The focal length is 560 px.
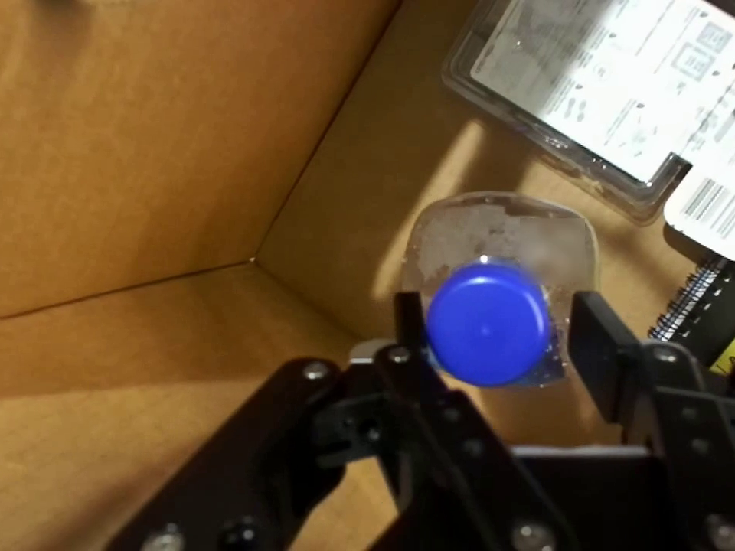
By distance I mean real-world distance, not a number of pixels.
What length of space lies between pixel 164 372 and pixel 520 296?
0.414 feet

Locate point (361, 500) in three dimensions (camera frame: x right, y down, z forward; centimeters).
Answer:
(-0.2, 7.6, 18.9)

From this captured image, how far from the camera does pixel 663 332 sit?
0.27 m

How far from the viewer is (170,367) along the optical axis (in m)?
0.20

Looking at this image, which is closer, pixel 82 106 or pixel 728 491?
pixel 728 491

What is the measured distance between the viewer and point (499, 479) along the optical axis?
7.9 cm

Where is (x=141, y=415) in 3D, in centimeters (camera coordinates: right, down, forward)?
(-6.7, 4.2, 17.2)

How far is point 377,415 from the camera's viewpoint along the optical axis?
119 mm

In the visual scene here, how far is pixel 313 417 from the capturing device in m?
0.11

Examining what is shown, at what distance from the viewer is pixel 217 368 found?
0.711ft

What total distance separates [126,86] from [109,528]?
0.12 m

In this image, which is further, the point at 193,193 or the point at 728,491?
the point at 193,193

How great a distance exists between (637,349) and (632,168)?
16.1 centimetres

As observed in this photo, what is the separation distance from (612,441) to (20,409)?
26.3 cm

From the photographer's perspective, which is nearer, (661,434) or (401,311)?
(661,434)

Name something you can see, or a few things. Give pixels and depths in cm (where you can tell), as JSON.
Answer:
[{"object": "clear plastic package", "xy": [625, 85]}, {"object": "blue cap", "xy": [489, 325], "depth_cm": 14.0}]

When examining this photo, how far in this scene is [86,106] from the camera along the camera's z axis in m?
0.16

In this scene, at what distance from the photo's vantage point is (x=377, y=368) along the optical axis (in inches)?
4.91
